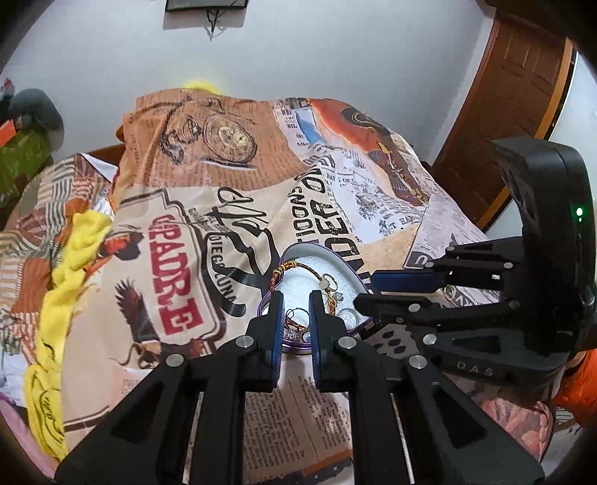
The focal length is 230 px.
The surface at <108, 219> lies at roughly 28.5 cm from the camera.
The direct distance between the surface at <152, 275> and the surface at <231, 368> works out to 15.9 cm.
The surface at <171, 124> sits 34.4 cm from the camera.
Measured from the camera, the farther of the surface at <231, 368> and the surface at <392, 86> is the surface at <392, 86>.
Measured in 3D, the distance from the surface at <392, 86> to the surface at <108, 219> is 173.4 cm.
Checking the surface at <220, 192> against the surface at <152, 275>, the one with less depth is the surface at <152, 275>.
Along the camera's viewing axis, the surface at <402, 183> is 46.8 cm out.
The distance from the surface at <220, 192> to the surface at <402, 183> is 38.3 cm.
